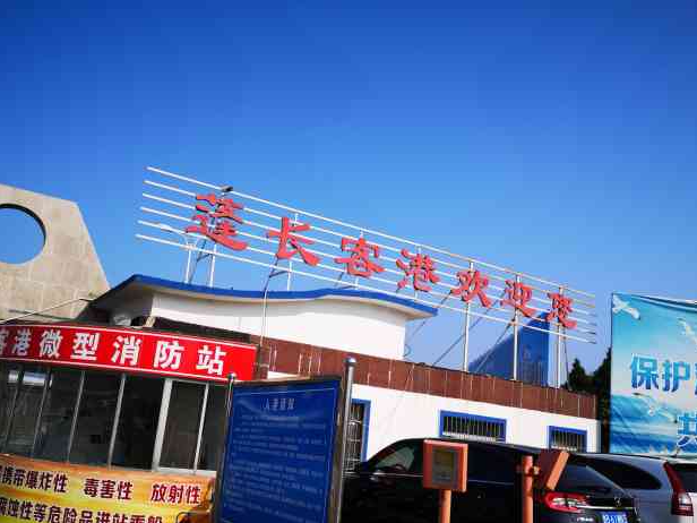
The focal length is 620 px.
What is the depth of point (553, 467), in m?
3.72
